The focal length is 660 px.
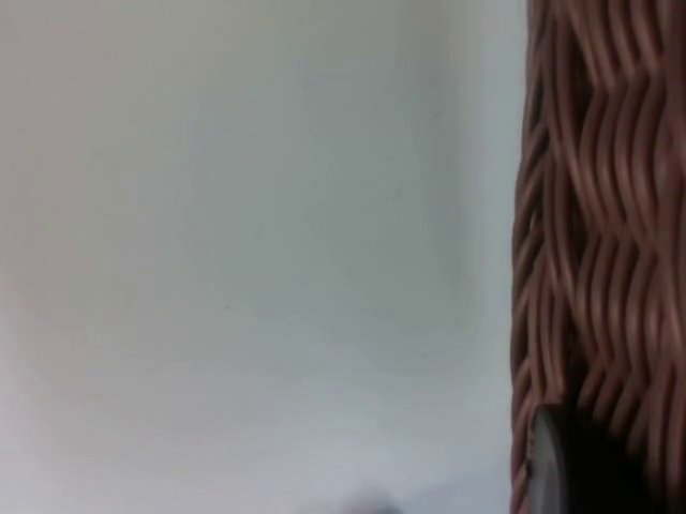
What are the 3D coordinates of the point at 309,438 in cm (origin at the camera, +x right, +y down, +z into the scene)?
(-2.0, 8.8, 34.0)

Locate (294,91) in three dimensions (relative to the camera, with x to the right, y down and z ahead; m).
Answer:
(-0.026, -0.087, 0.324)

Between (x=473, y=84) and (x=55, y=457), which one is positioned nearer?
(x=55, y=457)

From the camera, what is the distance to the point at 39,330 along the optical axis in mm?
294

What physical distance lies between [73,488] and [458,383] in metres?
0.201

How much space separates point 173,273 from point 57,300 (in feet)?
0.167

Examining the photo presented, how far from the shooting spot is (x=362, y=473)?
1.151 ft

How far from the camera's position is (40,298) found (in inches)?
11.55

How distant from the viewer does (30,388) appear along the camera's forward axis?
295mm

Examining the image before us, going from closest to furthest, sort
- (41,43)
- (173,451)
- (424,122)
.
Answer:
1. (41,43)
2. (173,451)
3. (424,122)

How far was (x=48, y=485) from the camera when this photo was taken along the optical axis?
300 millimetres

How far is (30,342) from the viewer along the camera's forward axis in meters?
0.294

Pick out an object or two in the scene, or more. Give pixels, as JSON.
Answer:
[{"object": "woven basket wall", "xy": [600, 214]}]

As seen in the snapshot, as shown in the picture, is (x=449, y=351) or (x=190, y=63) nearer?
(x=190, y=63)

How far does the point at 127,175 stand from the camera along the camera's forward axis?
11.87 inches

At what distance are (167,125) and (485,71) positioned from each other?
0.171 m

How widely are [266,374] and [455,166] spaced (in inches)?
5.86

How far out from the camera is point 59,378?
11.75 inches
